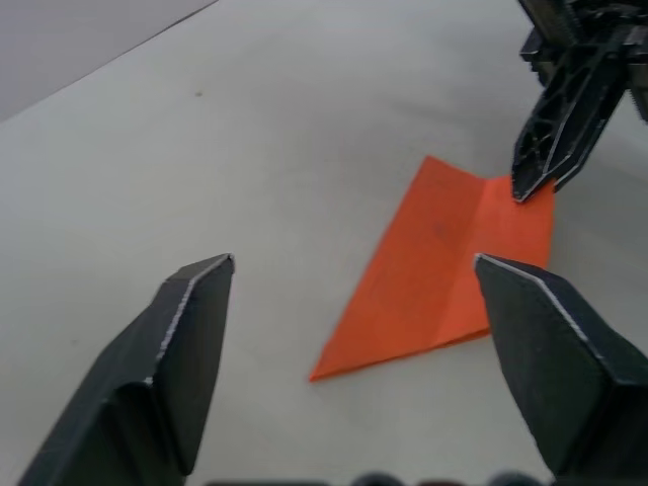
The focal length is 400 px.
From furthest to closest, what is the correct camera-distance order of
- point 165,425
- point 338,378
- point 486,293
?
point 338,378
point 486,293
point 165,425

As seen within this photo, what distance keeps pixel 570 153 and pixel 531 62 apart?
2.21 inches

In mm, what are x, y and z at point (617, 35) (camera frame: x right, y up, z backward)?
(127, 89, -170)

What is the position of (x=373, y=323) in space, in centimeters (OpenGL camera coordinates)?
(2.1, -3.4, -16.9)

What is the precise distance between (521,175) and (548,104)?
34mm

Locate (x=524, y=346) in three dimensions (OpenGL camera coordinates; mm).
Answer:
(40, -21, -79)

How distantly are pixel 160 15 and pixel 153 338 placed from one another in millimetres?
340

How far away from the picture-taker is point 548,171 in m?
0.180

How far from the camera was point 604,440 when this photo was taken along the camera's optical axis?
0.061 m

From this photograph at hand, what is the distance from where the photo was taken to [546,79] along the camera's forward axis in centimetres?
19.7

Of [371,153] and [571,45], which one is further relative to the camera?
[371,153]

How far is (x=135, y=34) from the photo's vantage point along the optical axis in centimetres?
29.8

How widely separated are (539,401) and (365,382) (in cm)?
8.8

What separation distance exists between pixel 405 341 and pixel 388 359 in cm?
1.1

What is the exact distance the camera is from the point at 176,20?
12.44 inches

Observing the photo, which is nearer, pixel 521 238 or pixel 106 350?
pixel 106 350

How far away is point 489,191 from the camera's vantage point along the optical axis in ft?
0.693

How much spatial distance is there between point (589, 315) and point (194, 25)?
342 mm

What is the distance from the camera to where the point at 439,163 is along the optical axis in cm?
22.8

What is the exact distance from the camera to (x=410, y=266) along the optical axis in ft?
0.613

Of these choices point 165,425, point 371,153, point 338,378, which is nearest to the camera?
point 165,425

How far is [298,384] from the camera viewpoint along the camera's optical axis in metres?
0.151

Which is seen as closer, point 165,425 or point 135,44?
point 165,425
